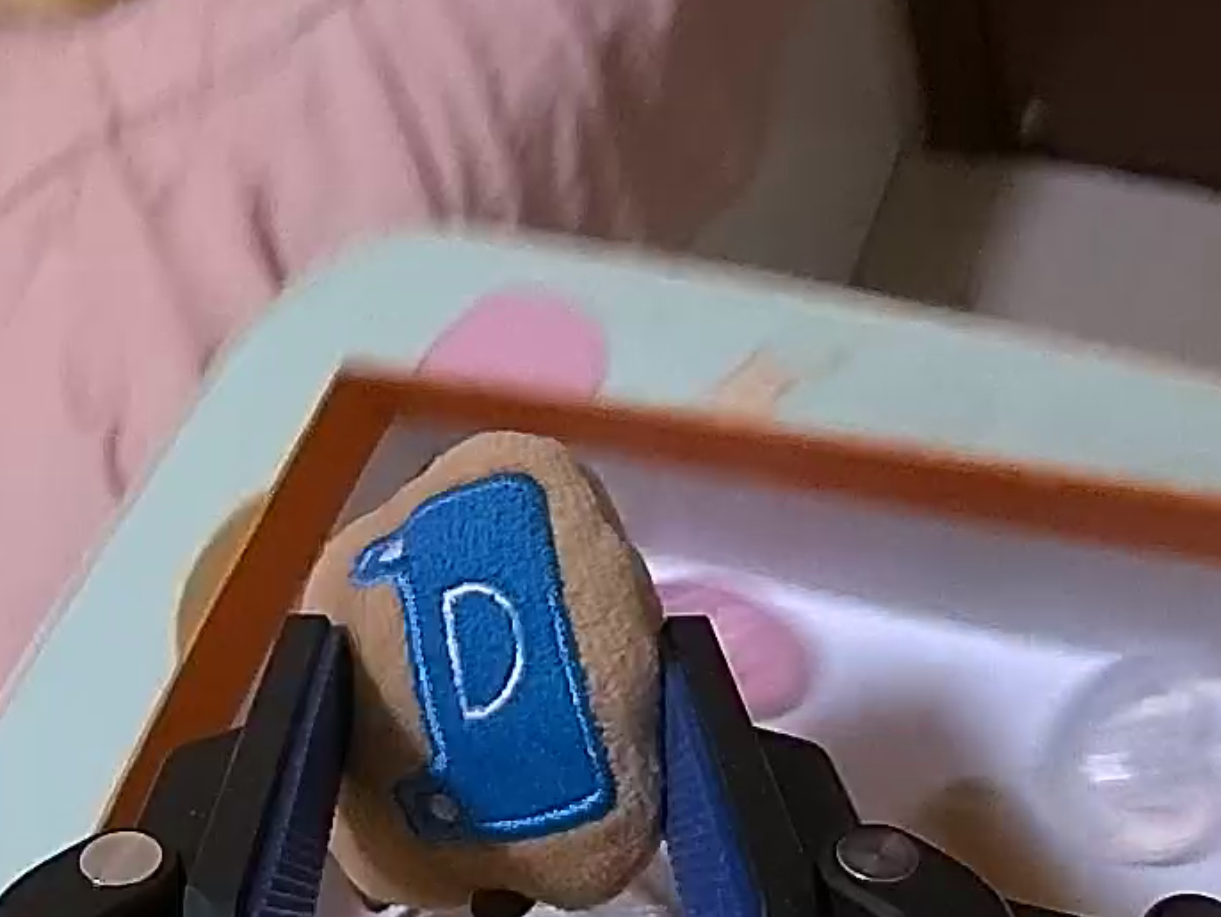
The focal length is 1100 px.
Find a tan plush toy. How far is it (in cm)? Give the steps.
Location: (493, 599)
Opposite edges: (473, 438), (498, 902)
Span in the image = sqrt((498 - 473)**2 + (902 - 438)**2) = 465 px
Real span ~ 5.3 cm
Distance from the camera = focal length * real span / span in the image = 1100 * 5.3 / 465 = 12.5 cm
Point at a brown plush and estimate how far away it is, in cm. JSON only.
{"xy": [582, 864], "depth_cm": 10.7}
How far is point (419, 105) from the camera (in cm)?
54.6
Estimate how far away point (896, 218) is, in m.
0.971
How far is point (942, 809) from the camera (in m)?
0.196
